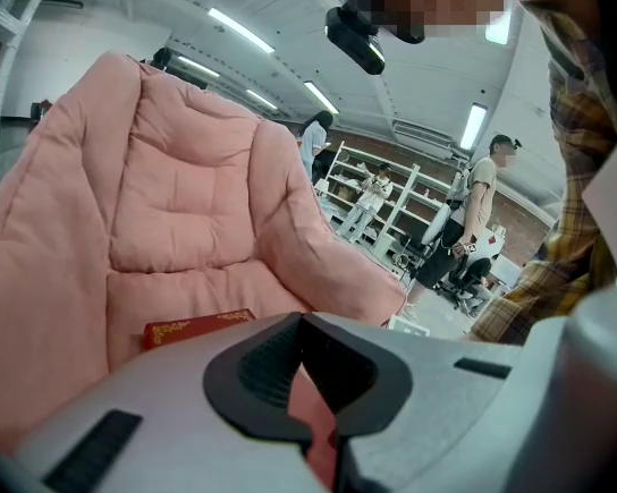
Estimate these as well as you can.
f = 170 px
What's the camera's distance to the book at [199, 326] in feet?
Roughly 0.7 ft.
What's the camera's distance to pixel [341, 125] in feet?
Roughly 14.7 ft.
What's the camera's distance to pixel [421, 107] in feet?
Roughly 7.6 ft.
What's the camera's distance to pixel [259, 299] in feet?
Roughly 1.2 ft.
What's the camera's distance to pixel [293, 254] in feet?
Roughly 1.3 ft.
